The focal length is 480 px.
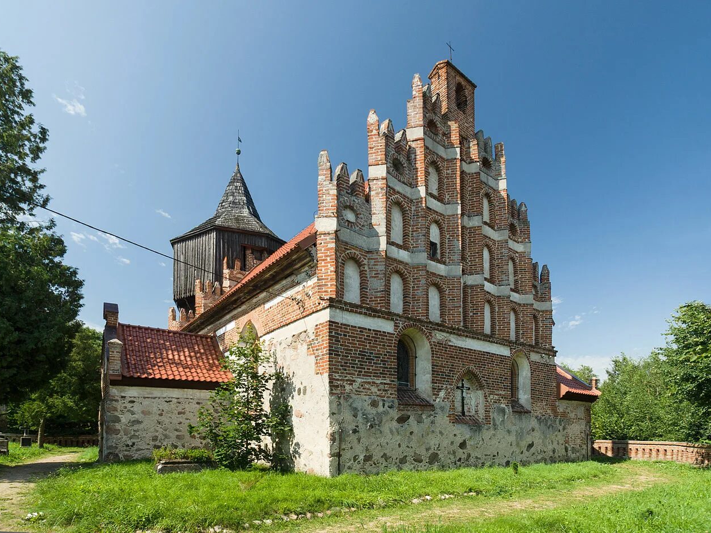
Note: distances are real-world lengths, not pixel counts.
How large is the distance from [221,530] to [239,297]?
30.7 feet

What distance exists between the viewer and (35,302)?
14.8 m

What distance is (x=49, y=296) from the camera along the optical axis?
1531 centimetres

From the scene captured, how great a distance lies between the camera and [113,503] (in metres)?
7.08

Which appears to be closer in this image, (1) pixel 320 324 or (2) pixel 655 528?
(2) pixel 655 528

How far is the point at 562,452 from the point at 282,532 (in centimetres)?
1238

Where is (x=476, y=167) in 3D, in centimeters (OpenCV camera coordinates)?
(391, -317, 1559)

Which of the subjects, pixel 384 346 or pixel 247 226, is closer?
pixel 384 346

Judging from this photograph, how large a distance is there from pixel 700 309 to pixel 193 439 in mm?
16862

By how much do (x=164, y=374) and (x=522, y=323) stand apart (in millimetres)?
11161

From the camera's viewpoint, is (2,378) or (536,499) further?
(2,378)

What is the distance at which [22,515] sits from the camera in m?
7.56

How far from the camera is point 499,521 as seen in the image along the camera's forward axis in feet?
22.6

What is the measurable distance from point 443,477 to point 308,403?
10.7 feet

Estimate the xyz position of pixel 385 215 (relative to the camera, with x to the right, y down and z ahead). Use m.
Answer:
(0.74, -1.26, 11.95)

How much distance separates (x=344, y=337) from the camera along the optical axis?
10.5m

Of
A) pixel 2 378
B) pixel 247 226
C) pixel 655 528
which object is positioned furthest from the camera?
pixel 247 226

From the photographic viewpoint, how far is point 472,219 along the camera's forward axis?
1508 cm

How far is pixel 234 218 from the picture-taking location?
25927 millimetres

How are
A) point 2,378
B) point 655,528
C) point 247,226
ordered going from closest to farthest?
point 655,528, point 2,378, point 247,226

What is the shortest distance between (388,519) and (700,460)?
51.7 ft

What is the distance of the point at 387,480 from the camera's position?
31.3 feet

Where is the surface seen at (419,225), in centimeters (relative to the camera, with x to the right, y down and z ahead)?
(170, -109, 1289)
